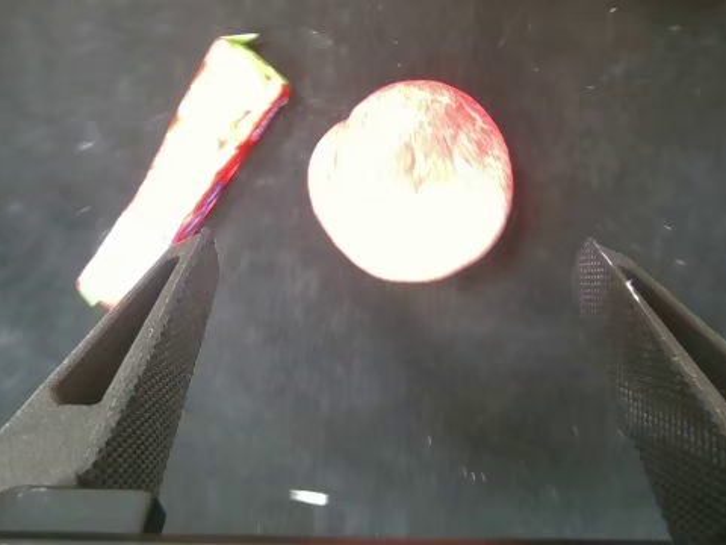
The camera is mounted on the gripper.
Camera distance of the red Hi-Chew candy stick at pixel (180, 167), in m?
0.195

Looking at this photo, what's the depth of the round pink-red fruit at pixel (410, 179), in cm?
14.0

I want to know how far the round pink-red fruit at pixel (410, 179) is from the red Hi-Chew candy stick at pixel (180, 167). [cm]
10.3

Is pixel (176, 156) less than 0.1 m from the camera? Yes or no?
No

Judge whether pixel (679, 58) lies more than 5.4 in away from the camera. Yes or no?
Yes

